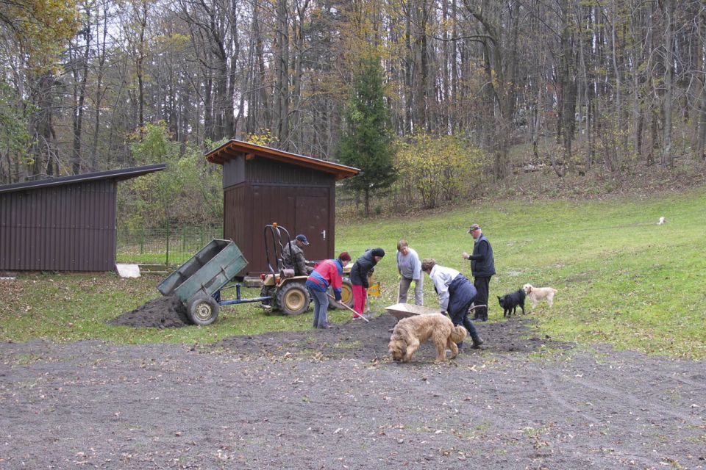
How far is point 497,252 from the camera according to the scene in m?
22.2

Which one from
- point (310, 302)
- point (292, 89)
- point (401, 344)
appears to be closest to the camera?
point (401, 344)

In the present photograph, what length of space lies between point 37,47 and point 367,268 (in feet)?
35.6

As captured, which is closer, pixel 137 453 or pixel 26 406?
pixel 137 453

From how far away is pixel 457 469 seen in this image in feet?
16.4

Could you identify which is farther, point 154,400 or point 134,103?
point 134,103

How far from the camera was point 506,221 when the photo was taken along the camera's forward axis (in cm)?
3030

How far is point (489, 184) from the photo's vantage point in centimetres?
3772

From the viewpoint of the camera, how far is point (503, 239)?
26.0m

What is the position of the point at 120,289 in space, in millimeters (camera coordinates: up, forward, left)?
(-1508, 18188, 6386)

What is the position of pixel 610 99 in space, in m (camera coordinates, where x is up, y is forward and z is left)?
(8.39, 40.88, -15.94)

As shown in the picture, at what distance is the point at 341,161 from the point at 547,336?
27282 mm

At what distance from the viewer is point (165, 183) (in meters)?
30.2

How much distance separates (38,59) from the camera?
712 inches

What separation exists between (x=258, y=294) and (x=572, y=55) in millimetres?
32857

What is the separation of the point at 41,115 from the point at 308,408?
29.4 m

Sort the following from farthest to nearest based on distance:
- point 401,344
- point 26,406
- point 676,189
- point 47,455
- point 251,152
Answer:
point 676,189 > point 251,152 > point 401,344 > point 26,406 > point 47,455

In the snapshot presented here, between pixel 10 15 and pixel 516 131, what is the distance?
40.8 metres

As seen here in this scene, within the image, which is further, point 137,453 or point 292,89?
point 292,89

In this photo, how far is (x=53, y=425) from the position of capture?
6145 millimetres

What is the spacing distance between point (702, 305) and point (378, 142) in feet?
85.7

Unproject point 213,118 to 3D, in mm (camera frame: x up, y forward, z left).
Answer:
(7447, 42219, 8903)

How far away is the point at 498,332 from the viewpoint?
1107 centimetres
